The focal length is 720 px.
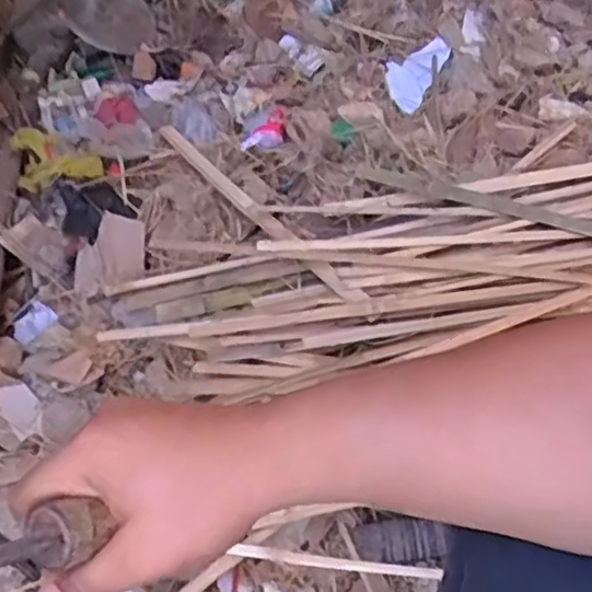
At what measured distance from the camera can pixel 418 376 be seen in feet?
1.13

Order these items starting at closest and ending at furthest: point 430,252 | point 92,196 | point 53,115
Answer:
1. point 430,252
2. point 92,196
3. point 53,115

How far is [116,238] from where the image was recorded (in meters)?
1.06

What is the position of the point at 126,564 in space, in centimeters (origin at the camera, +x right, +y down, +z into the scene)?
(-7.3, 11.7, 32.9)

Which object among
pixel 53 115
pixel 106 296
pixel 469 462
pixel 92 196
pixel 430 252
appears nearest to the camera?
pixel 469 462

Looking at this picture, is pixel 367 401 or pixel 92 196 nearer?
pixel 367 401

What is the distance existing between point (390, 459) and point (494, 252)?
24.13 inches

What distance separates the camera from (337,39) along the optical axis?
1.29 metres

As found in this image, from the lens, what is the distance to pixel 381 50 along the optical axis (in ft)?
4.10

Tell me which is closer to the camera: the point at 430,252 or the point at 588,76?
the point at 430,252

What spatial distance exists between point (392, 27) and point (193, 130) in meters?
0.43

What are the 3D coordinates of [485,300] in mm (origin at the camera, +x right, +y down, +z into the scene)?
(226, 5, 847)

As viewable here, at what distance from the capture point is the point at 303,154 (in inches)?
43.09

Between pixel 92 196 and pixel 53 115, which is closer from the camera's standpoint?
pixel 92 196

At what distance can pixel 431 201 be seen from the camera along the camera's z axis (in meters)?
0.97

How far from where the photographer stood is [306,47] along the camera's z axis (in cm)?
129.1

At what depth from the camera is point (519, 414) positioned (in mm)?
315

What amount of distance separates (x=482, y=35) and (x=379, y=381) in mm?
1047

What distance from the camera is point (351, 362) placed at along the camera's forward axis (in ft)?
2.76

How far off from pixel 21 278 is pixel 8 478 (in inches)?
13.09

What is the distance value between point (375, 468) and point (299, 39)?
3.681 ft

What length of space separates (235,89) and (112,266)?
389 mm

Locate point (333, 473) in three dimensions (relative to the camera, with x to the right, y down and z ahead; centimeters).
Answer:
(1.7, 8.0, 33.2)
